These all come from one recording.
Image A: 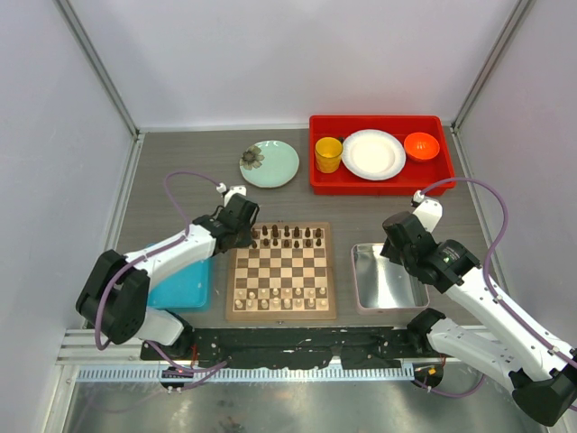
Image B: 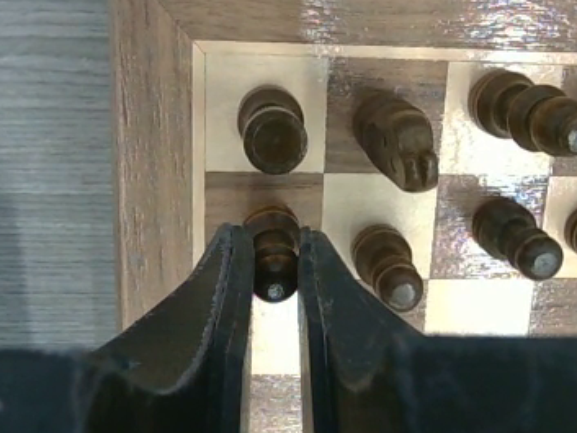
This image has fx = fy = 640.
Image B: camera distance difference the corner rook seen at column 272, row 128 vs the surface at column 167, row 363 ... 56 mm.
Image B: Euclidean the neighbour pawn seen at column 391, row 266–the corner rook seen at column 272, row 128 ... 46 mm.
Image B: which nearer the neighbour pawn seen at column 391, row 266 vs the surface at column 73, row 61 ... The neighbour pawn seen at column 391, row 266.
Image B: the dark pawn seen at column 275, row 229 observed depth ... 159 mm.
